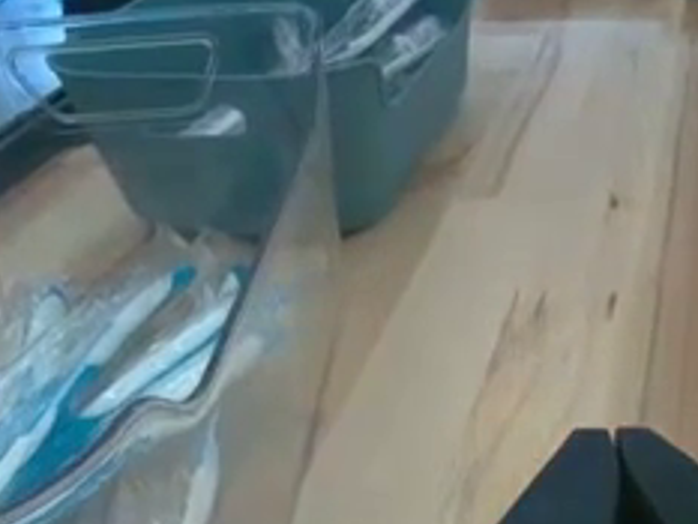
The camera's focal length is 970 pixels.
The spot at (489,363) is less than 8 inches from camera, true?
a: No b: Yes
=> a
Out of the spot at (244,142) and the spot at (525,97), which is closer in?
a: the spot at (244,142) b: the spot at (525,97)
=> a
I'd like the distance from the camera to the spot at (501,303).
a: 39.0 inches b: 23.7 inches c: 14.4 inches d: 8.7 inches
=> c
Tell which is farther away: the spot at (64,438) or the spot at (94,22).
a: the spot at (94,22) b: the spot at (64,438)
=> a
